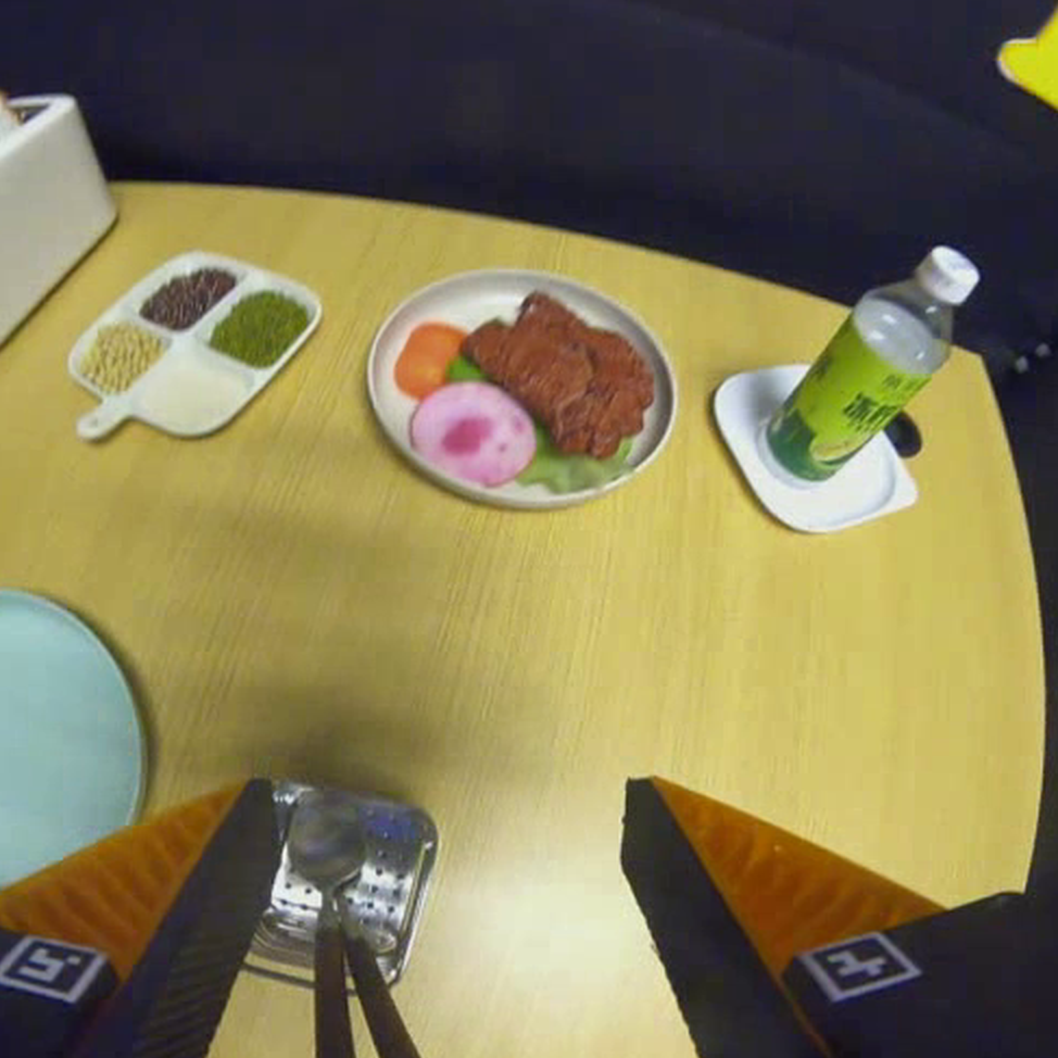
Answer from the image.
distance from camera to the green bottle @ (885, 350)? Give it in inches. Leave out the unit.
12
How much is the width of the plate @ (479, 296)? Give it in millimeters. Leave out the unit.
199
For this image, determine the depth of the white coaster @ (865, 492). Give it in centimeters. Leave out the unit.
42
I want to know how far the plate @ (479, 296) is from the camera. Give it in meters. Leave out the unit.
0.50
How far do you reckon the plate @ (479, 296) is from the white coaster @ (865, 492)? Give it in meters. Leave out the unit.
0.32
